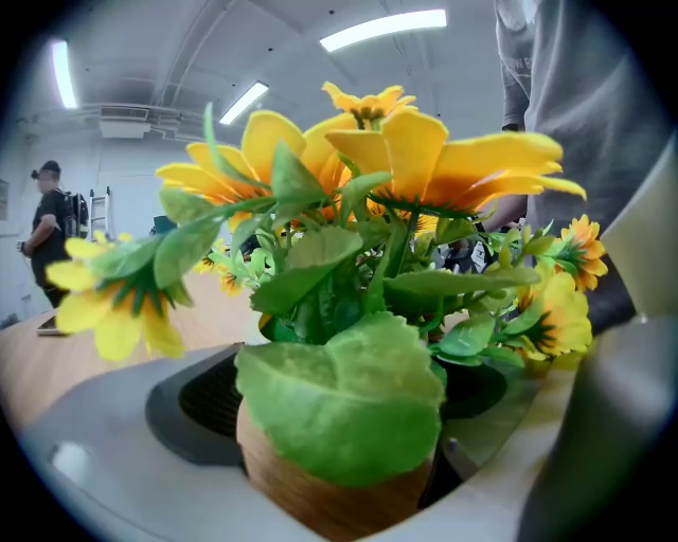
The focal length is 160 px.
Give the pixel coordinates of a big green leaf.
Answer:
(344, 397)

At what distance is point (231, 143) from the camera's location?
8.791 feet

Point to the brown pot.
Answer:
(319, 499)
